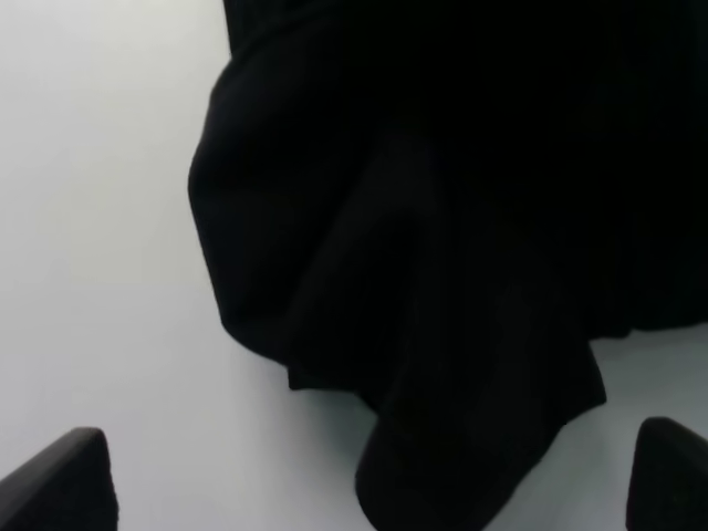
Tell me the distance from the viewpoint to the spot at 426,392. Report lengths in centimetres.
15.7
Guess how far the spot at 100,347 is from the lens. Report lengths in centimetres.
21.5
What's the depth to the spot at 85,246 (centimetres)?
21.8
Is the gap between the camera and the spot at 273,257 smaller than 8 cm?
No.
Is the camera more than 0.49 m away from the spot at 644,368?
No.
